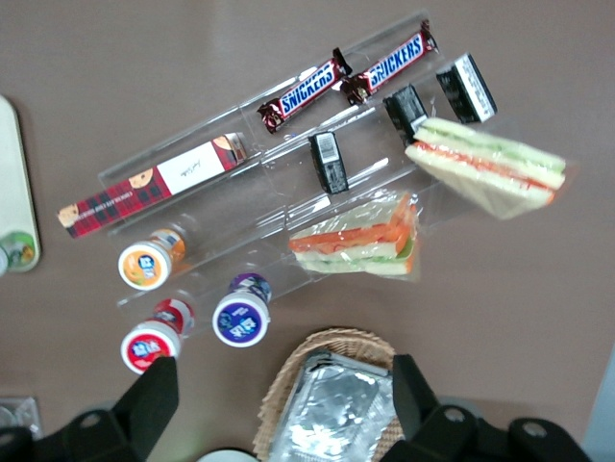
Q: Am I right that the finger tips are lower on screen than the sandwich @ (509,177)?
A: yes
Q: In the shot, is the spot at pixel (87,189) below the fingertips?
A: no
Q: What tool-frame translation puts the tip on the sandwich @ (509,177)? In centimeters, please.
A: right: 19.3 / up: 7.9 / forward: 20.0
